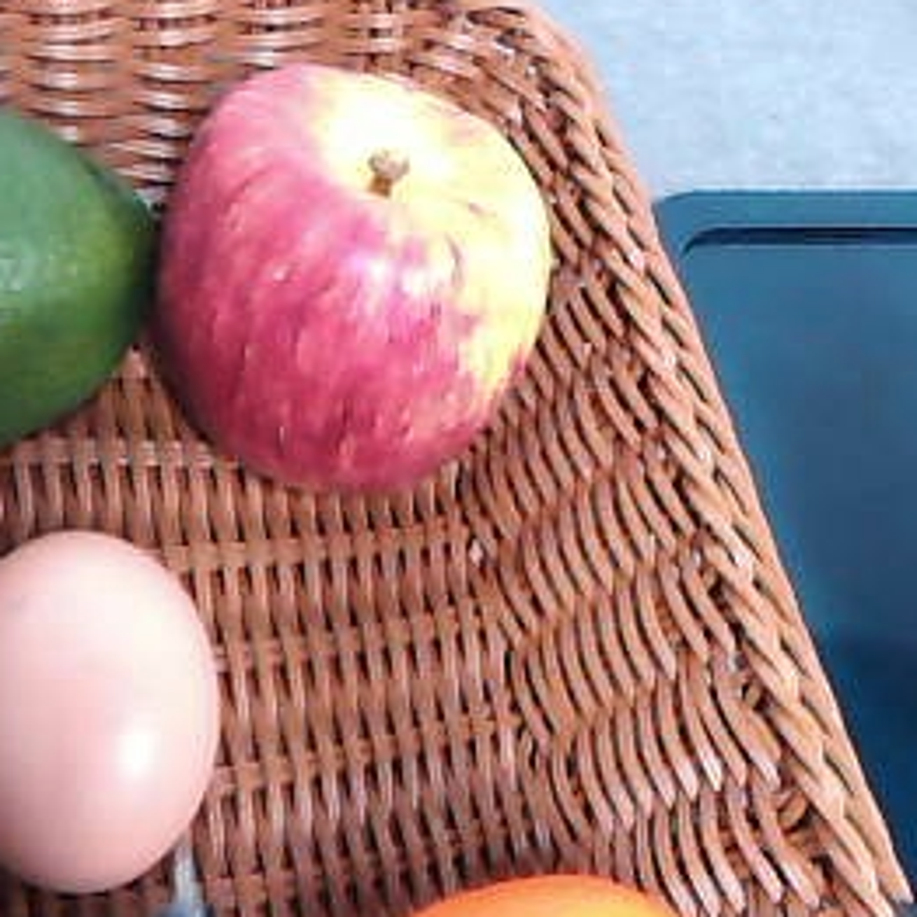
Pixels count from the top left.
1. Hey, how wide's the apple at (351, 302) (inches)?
2.6
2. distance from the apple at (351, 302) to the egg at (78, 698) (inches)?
3.1
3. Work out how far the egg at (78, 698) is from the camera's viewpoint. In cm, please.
24.5
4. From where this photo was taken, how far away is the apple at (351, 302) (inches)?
10.6
